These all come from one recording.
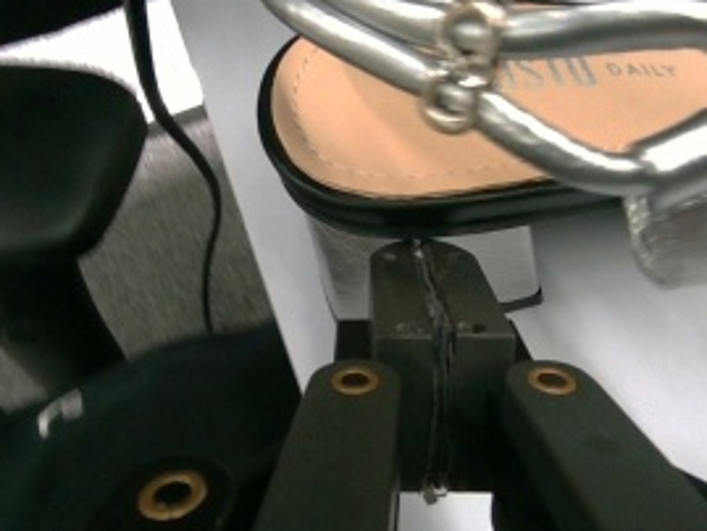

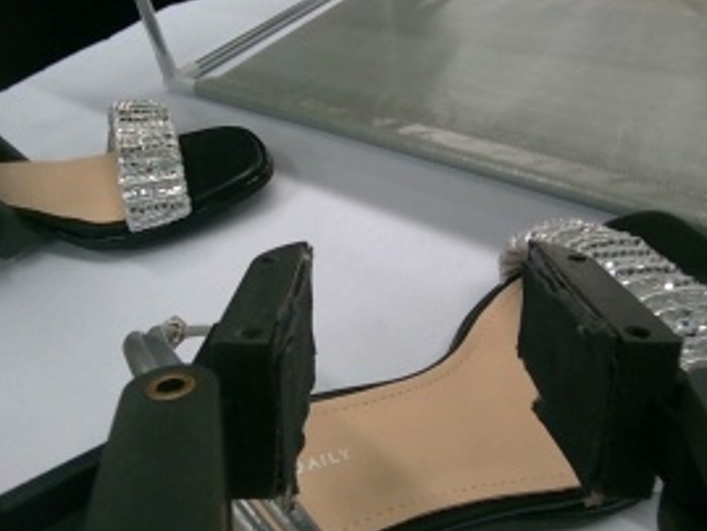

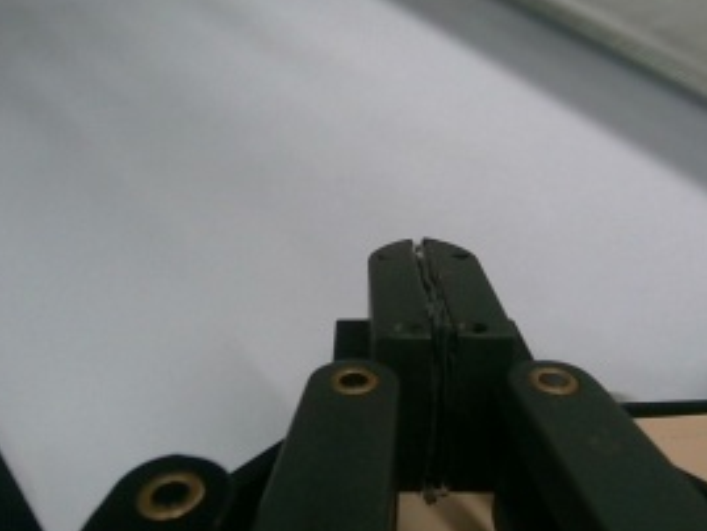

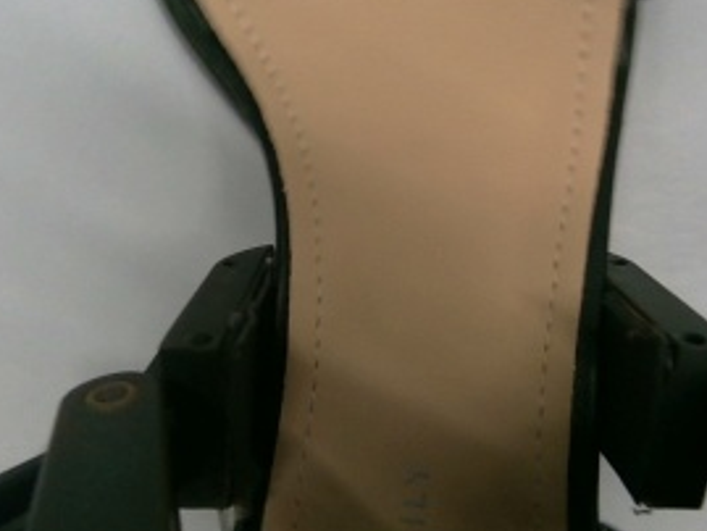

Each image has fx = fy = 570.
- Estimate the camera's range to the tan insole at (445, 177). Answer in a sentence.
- The z-distance from the camera to the tan insole at (445, 177) is 7.7 centimeters.
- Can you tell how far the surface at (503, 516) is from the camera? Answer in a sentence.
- The surface at (503, 516) lies at roughly 7.9 centimeters from the camera.
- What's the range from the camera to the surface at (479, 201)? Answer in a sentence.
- Relative to the camera, the surface at (479, 201) sits at a depth of 7.7 centimeters.
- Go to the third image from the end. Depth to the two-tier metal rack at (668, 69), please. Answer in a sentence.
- From the lens, the two-tier metal rack at (668, 69) is about 33.1 centimeters away.
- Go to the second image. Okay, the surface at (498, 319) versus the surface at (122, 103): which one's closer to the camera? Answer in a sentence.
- Checking the surface at (498, 319) against the surface at (122, 103), the one with less depth is the surface at (498, 319).
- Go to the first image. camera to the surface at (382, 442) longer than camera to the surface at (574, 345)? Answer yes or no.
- no
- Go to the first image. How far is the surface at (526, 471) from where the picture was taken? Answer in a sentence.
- The depth of the surface at (526, 471) is 6.5 centimeters.
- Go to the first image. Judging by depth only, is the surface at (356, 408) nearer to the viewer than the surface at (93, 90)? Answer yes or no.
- yes
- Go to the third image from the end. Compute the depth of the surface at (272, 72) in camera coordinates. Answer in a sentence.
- The distance from the camera to the surface at (272, 72) is 41.5 centimeters.
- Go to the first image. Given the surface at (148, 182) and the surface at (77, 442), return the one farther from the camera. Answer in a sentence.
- Of the pair the surface at (148, 182) and the surface at (77, 442), the one farther out is the surface at (148, 182).
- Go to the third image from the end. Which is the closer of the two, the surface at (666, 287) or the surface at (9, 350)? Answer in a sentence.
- From the camera's viewpoint, the closer of the surface at (666, 287) and the surface at (9, 350) is the surface at (666, 287).
